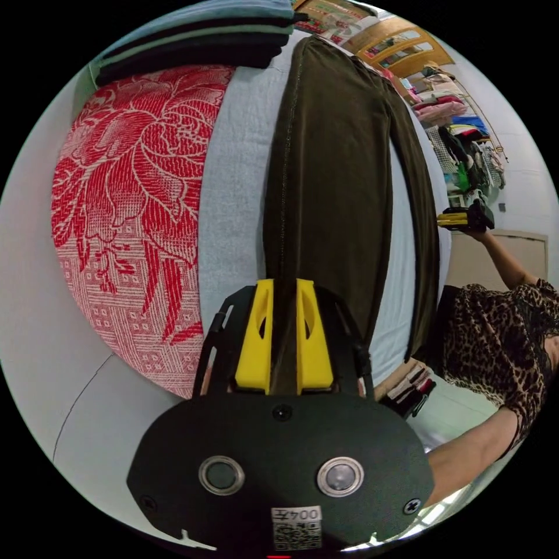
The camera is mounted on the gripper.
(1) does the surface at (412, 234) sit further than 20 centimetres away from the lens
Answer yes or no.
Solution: Yes
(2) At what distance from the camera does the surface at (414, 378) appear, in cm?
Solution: The camera is 115.6 centimetres from the surface at (414, 378).
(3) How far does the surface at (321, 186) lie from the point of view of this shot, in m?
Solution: 0.199 metres.
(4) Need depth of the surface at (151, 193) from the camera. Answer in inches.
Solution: Approximately 4.9 inches.
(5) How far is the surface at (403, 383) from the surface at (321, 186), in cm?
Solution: Straight line: 184.5 centimetres.
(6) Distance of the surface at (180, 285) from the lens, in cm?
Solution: About 15.3 centimetres.
